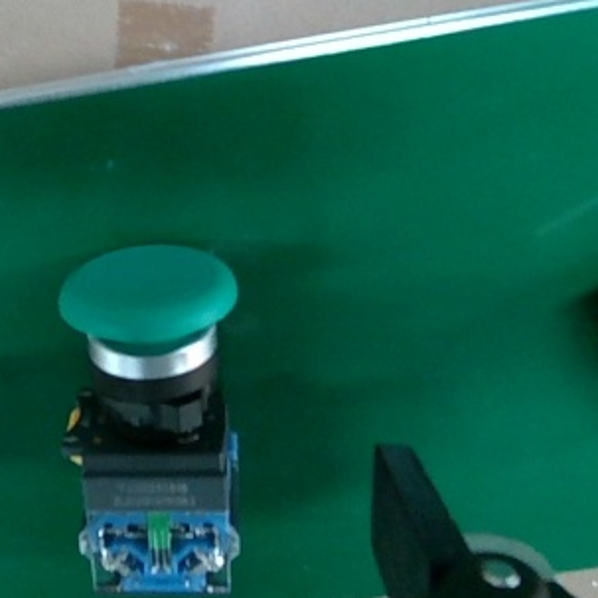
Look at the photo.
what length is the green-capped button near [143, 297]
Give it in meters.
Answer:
0.039
